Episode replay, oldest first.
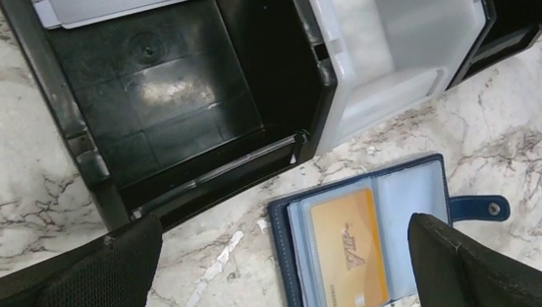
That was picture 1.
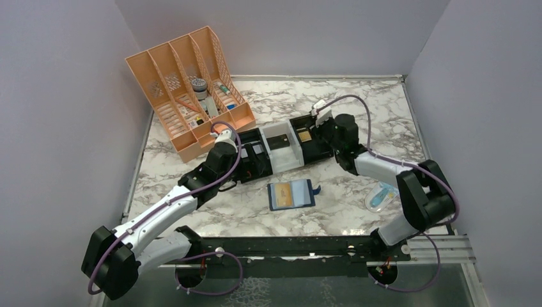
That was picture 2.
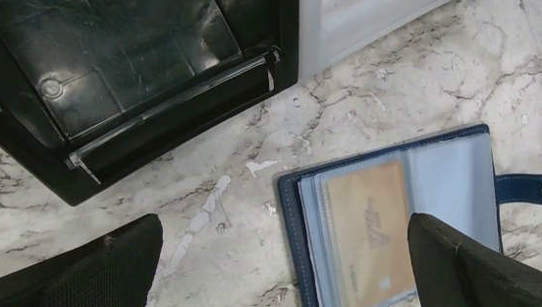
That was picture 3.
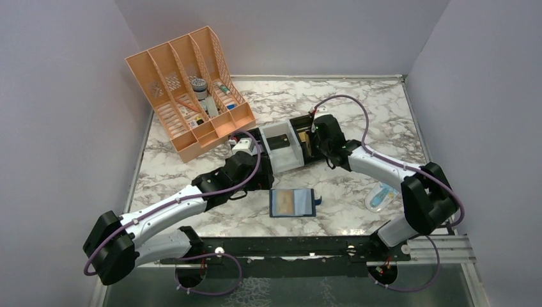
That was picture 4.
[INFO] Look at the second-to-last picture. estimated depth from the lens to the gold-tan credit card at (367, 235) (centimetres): 25.6
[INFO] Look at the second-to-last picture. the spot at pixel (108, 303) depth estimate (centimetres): 11.0
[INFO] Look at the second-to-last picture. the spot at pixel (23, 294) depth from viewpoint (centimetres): 8.1
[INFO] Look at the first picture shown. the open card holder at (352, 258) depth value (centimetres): 29.1
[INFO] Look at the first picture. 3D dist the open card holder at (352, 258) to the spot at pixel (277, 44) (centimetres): 15.5
